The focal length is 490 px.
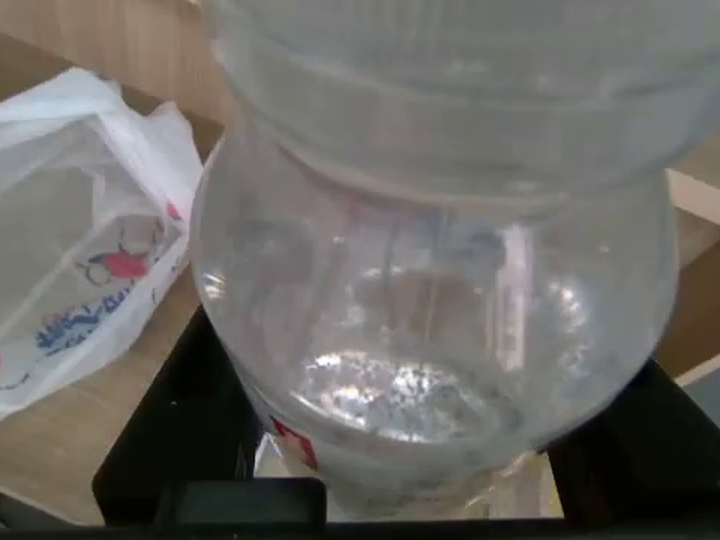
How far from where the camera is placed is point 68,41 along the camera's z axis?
63.8 cm

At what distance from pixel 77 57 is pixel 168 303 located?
0.42 meters

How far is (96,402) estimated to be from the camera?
0.41 m

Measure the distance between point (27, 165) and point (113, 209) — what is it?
8.9 cm

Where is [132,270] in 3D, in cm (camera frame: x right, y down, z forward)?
(-21.2, 0.1, 44.8)

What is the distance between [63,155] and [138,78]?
0.25m

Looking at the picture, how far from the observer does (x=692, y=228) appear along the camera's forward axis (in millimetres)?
572

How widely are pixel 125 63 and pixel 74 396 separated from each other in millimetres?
464

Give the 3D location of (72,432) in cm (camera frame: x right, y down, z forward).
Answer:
(-23.4, 13.3, 38.8)

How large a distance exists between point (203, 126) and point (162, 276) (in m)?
0.33

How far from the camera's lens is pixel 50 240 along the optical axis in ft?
1.46

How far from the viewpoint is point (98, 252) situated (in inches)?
17.56

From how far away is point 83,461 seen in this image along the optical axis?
1.235 feet

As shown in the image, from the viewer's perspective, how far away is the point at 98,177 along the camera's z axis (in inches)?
18.72

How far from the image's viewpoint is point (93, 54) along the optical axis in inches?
25.59

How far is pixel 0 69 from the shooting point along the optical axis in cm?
60.1

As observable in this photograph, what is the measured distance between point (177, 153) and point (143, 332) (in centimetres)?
17.1

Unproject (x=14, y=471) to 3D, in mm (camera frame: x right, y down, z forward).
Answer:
(-265, 155, 363)
